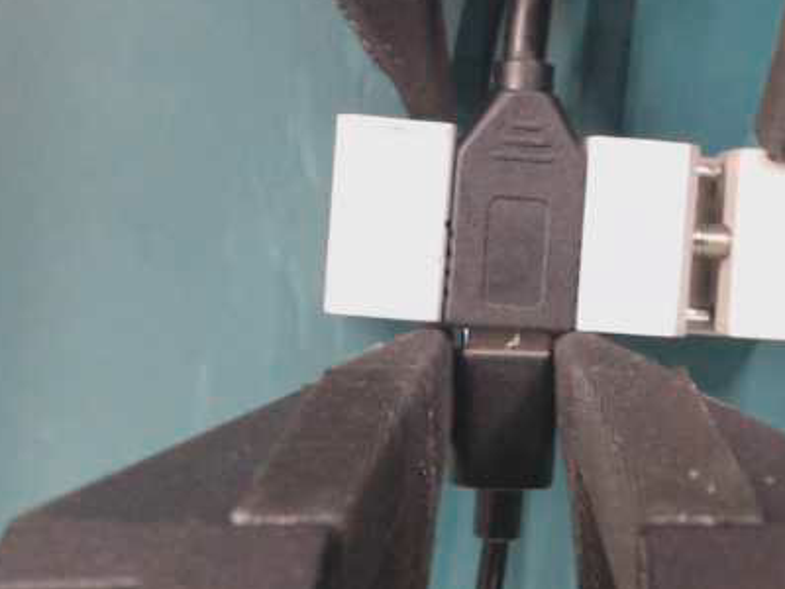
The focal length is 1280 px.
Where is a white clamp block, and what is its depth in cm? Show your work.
Location: (766, 285)
Edges: (764, 339), (774, 161)
Size in the image = sqrt((774 - 764)**2 + (339 - 161)**2) = 178 px
Physical size ~ 2.2 cm
Distance from the camera = focal length * physical size / size in the image = 1280 * 2.2 / 178 = 15.8 cm
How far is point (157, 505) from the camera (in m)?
0.09
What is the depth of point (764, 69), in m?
0.18
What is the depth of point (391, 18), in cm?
13.8
